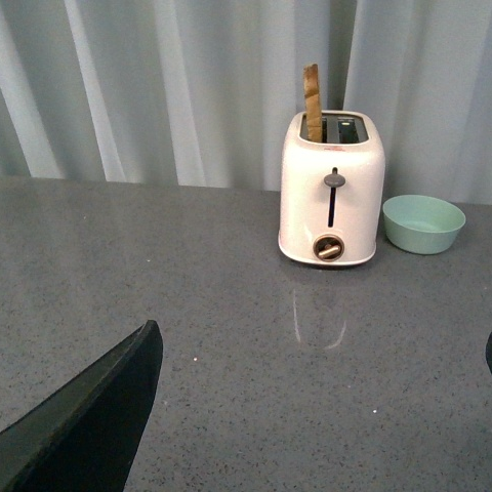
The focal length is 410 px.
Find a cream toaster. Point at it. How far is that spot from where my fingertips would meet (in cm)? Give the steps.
Where the fingertips would meet: at (320, 338), depth: about 10.2 cm
Cream toaster: at (331, 178), depth: about 45.6 cm
Ahead = object depth - fingertip depth = 45.6 - 10.2 = 35.4 cm
Right of the fingertips: about 4.3 cm
Down from the fingertips: about -10.3 cm
Straight-line distance = sqrt(ahead^2 + right^2 + down^2) = sqrt(35.4^2 + 4.3^2 + (-10.3)^2) = 37.1 cm
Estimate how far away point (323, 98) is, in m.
0.677
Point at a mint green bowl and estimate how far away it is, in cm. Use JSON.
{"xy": [418, 215], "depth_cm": 67.0}
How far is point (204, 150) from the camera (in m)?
0.737
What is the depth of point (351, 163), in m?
0.470
